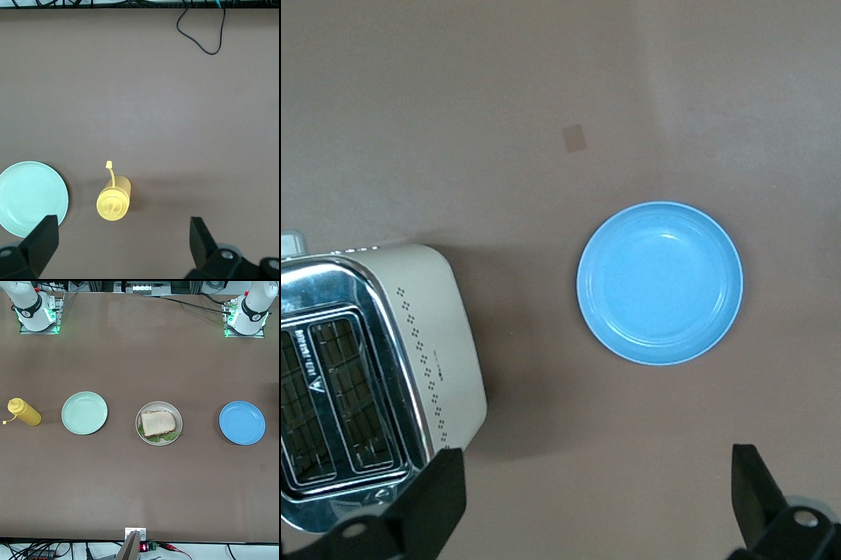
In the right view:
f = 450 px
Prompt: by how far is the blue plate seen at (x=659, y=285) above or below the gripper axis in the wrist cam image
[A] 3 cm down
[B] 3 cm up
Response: B

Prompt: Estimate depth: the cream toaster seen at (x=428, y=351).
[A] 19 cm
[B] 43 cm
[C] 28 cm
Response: B

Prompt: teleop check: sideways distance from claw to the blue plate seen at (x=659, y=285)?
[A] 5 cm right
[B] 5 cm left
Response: A

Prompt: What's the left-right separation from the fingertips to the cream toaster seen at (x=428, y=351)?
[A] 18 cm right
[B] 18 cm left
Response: B

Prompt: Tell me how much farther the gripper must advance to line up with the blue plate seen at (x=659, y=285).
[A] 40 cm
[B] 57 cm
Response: A

